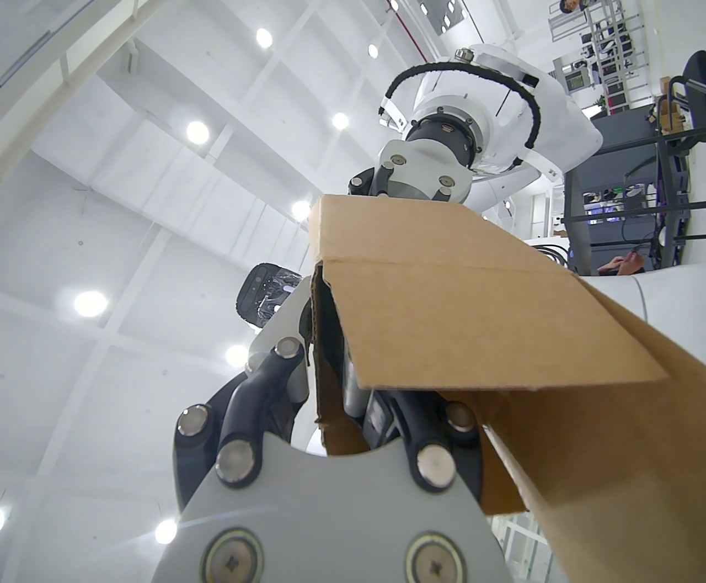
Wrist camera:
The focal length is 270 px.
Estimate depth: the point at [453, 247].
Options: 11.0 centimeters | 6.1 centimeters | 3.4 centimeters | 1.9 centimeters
11.0 centimeters
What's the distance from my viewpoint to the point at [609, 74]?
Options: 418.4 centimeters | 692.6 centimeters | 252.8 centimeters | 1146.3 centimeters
418.4 centimeters
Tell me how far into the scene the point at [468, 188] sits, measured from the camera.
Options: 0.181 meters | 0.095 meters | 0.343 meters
0.181 meters
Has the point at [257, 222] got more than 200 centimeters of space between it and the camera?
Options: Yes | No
Yes
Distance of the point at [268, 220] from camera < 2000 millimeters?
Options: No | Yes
No
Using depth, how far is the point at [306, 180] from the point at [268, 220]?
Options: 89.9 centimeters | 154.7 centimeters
89.9 centimeters
